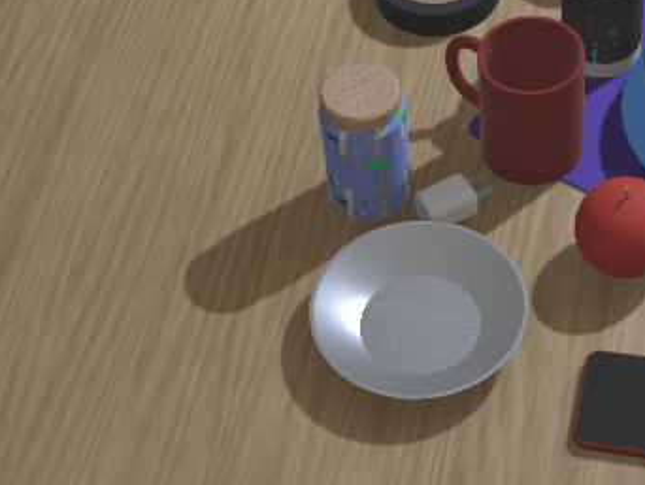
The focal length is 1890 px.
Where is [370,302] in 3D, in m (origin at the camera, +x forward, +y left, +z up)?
(1.313, -0.033, -0.042)

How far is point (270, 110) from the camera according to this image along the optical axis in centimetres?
143.8

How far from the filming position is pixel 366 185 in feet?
4.35

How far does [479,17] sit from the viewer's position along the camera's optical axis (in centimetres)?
147.0

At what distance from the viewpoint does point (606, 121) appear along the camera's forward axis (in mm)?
1397

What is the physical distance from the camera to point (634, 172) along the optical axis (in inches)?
53.75

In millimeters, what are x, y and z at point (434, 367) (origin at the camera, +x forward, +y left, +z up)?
(1275, -76, -84)

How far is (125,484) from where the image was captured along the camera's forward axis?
1246 mm

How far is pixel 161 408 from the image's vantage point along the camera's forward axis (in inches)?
50.41

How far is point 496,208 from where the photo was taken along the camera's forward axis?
1.36 metres

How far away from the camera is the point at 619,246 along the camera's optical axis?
4.154 ft
